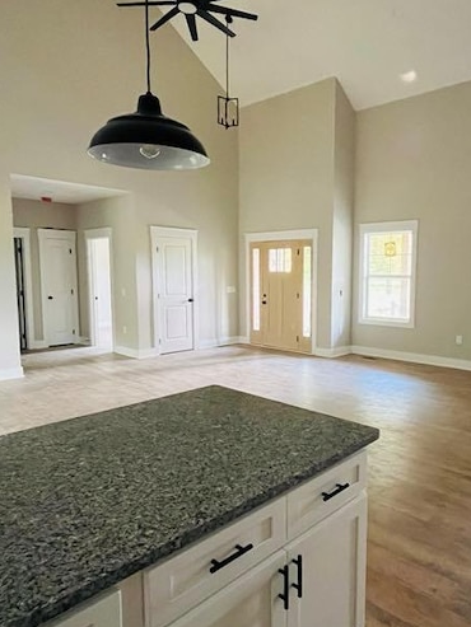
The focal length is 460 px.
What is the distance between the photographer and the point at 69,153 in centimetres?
676

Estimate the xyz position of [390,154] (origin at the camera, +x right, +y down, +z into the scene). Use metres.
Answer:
(2.47, -2.51, 7.07)

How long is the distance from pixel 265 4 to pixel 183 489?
22.3 ft

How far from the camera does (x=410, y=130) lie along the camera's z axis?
6760 millimetres

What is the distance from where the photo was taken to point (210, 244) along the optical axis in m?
8.47

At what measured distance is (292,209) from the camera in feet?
25.6

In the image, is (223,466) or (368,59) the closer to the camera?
(223,466)

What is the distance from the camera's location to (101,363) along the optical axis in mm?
7566

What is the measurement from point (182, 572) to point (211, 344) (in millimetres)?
7596

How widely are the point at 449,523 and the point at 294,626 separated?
63.7 inches

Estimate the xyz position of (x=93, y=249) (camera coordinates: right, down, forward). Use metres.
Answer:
(-2.57, -1.19, 9.18)

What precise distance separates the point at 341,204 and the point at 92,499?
6.84 metres

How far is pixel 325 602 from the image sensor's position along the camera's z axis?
1510 mm

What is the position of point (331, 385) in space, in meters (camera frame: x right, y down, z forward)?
(1.22, 0.90, 5.63)

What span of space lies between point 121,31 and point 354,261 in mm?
4832

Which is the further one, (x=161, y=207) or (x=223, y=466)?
(x=161, y=207)

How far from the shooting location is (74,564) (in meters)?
0.93

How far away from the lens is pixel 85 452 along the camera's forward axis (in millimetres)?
1528

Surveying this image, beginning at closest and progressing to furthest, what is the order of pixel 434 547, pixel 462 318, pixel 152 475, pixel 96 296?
1. pixel 152 475
2. pixel 434 547
3. pixel 462 318
4. pixel 96 296

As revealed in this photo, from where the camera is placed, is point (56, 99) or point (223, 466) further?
point (56, 99)

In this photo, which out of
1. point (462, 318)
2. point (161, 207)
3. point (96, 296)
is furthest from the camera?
point (96, 296)

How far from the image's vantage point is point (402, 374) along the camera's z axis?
617cm

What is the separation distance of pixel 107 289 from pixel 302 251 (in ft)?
14.5
